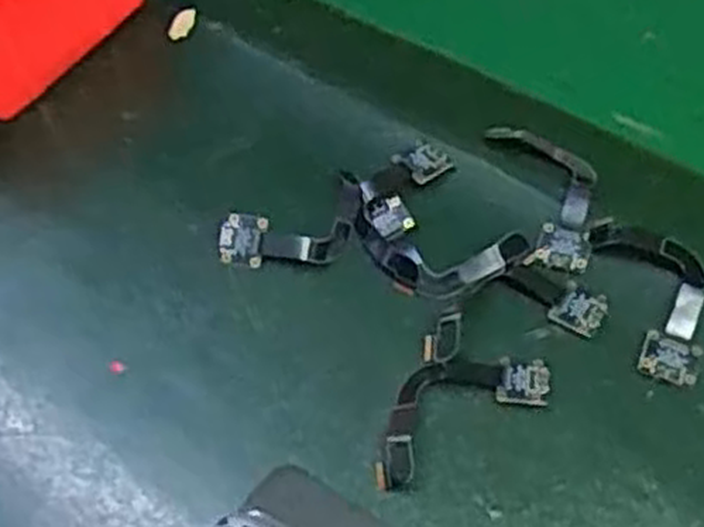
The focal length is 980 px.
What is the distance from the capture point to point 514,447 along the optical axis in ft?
1.149

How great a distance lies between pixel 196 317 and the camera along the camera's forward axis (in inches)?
15.55

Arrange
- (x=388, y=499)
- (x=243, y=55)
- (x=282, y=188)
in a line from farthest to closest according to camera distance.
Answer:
(x=243, y=55)
(x=282, y=188)
(x=388, y=499)

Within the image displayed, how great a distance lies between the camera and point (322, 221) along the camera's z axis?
407mm

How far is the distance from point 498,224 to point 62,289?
183 millimetres

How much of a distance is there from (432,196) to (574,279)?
6.9 cm

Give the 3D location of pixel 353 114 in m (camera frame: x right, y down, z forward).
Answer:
(0.001, -0.068, 0.446)

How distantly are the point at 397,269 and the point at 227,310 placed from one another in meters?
0.070

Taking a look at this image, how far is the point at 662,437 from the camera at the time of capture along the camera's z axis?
1.137 feet

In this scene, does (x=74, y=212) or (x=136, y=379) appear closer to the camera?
(x=136, y=379)

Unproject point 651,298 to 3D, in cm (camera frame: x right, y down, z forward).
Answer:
(11.5, 1.3, 37.2)

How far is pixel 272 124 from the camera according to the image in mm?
453

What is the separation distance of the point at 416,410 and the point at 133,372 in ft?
0.368

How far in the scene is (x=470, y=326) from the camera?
376 millimetres

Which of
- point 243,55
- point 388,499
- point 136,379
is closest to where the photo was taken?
point 388,499

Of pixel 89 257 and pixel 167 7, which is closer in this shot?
pixel 89 257

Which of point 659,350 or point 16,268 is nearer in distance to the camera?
point 659,350

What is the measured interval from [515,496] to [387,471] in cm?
4.6

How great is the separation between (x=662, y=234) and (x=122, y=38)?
275mm

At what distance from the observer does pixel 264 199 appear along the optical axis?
42.0cm

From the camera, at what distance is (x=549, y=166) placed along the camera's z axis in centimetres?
40.9

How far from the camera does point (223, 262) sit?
1.335 ft

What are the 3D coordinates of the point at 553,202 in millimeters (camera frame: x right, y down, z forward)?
(83, -25, 398)
